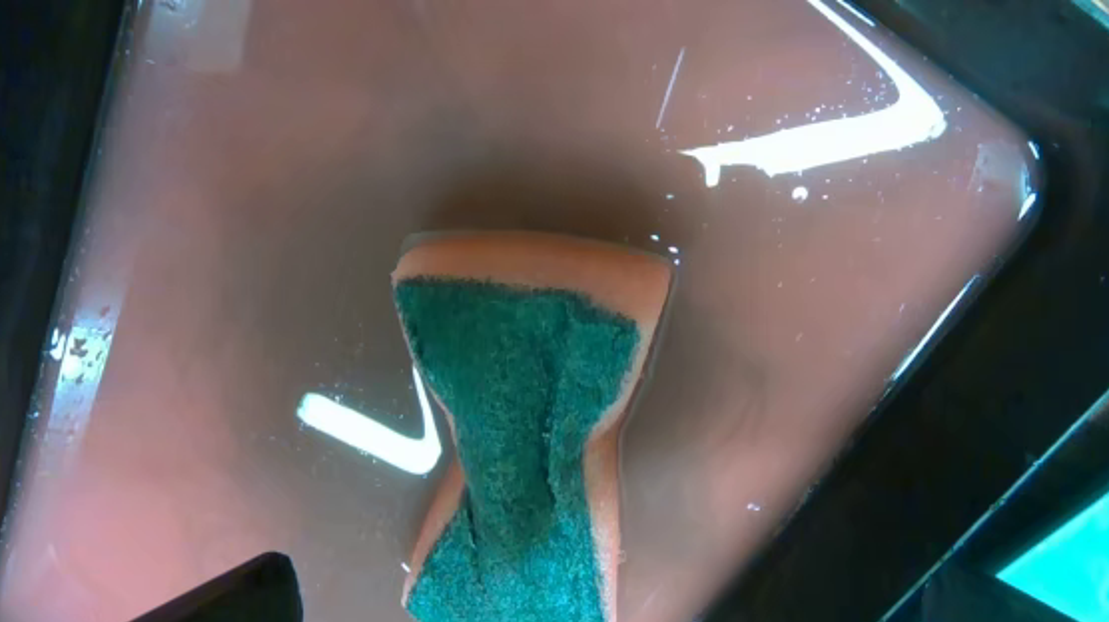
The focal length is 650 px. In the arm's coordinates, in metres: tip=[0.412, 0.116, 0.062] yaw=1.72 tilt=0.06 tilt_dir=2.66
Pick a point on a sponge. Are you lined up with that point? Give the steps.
Sponge: at (529, 308)
Going straight down, the gripper lands at: (604, 449)
Error right in the picture ~ -0.013 m
Error up in the picture ~ 0.031 m
Picture right, in the arm's axes = (cos(yaw), sin(yaw)) = (cos(1.72), sin(1.72)) = (-0.149, 0.989)
Picture up, in the arm's axes = (-sin(yaw), cos(yaw)) = (-0.989, -0.149)
Move = error right * picture right + error up * picture up = -0.013 * (-0.149, 0.989) + 0.031 * (-0.989, -0.149) = (-0.029, -0.017) m
Target = tip + move = (0.412, 0.116) + (-0.029, -0.017) = (0.383, 0.099) m
Distance to move = sqrt((-0.029)**2 + (-0.017)**2) = 0.034 m
Lined up (within 0.02 m)? 0.034 >= 0.02, so no
